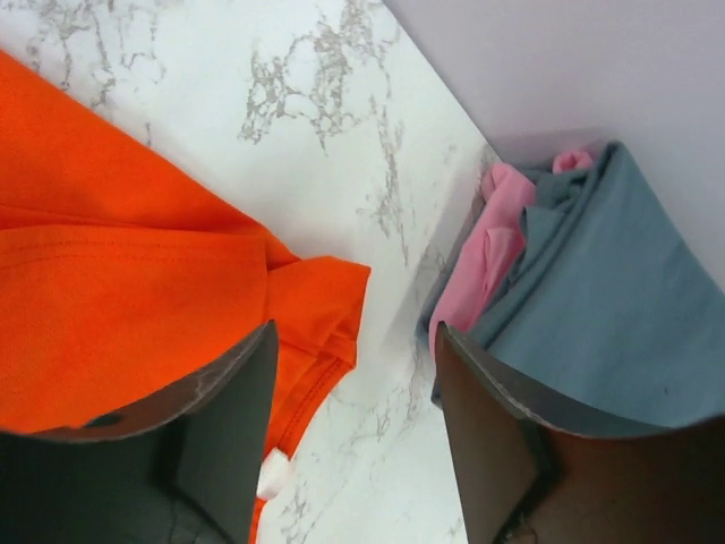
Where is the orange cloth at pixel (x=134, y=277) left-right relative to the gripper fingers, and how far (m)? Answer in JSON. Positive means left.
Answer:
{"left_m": 0.10}
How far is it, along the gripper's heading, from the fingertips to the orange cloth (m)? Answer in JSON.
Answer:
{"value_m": 0.05}
